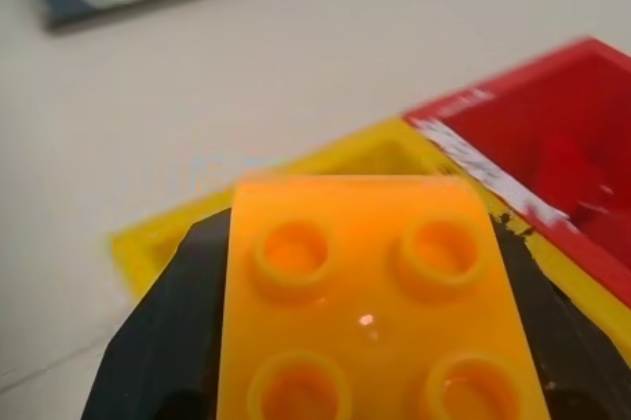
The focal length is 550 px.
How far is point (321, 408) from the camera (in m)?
0.060
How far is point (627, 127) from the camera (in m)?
0.252
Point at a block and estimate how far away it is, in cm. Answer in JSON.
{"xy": [379, 376], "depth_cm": 6.1}
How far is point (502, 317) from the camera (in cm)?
6.5
